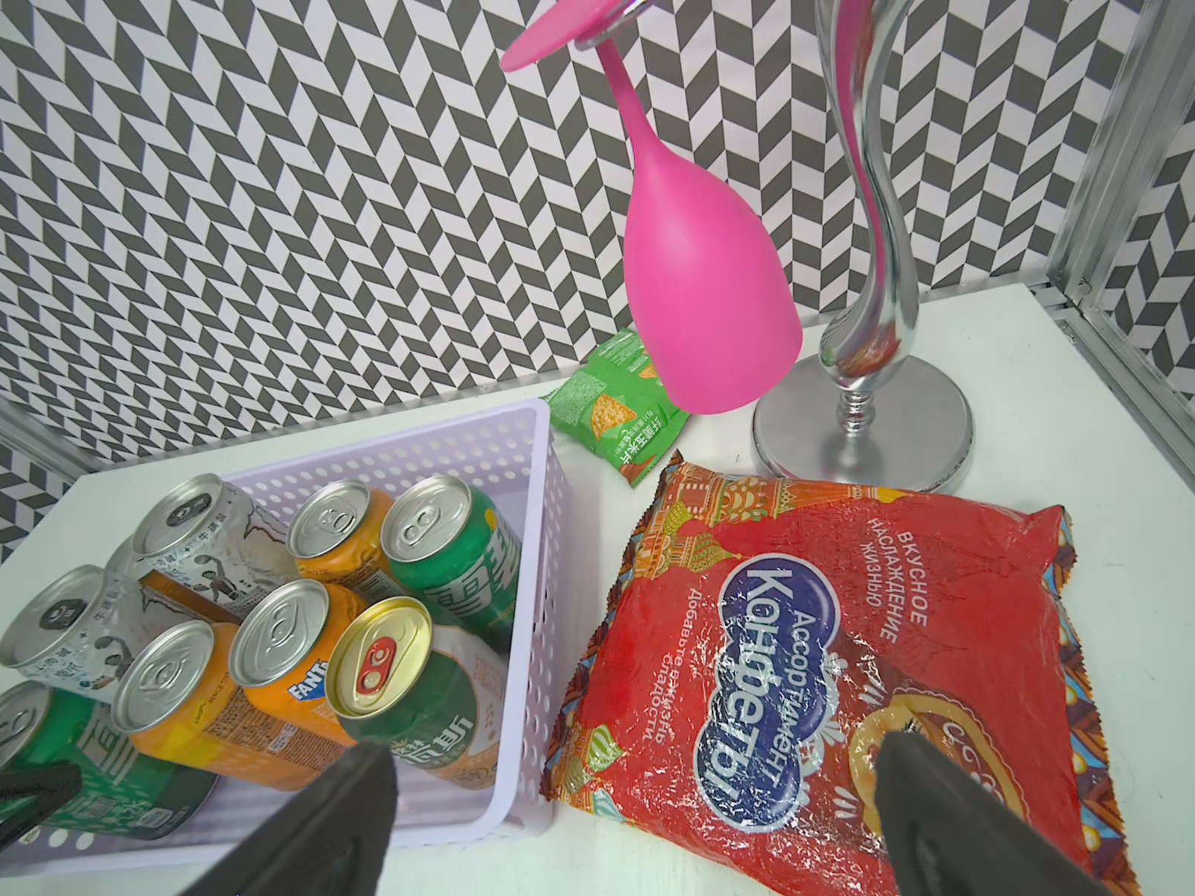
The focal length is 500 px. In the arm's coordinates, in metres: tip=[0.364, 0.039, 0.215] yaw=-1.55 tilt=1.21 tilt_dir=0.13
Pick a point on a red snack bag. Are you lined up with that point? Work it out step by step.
Red snack bag: at (818, 659)
Where the gripper would land, going straight down: (717, 877)
Gap right in the image ~ 0.064 m
Gap up in the image ~ 0.076 m
Image right, in the arm's axes = (cos(yaw), sin(yaw)) = (cos(-1.55), sin(-1.55)) = (0.021, -1.000)
Image up, in the arm's axes = (-sin(yaw), cos(yaw)) = (1.000, 0.021)
Move = gap right * image right + gap up * image up = 0.064 * (0.021, -1.000) + 0.076 * (1.000, 0.021) = (0.077, -0.062) m
Target = tip + move = (0.364, 0.039) + (0.077, -0.062) = (0.441, -0.023) m
Length of the move = sqrt(0.077**2 + (-0.062)**2) = 0.099 m
Lined up (within 0.02 m)? 0.099 >= 0.02, so no
